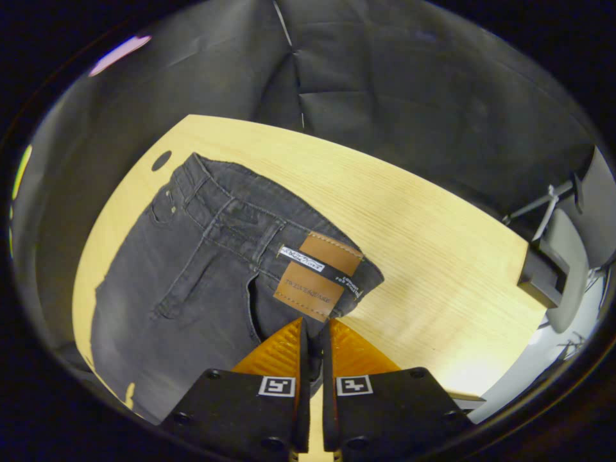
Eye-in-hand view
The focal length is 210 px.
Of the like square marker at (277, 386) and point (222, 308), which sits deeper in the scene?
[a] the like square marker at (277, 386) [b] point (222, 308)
b
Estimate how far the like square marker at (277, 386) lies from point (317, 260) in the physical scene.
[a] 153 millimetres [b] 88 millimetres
b
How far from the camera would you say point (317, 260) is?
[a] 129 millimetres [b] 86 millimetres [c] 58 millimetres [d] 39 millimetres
a
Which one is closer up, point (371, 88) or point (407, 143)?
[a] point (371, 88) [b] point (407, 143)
a
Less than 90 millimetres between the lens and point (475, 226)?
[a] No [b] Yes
a
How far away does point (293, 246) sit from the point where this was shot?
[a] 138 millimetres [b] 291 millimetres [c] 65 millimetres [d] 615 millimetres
a
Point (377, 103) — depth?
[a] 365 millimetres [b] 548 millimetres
b
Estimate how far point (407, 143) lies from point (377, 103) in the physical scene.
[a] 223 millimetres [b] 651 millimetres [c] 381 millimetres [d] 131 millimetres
a
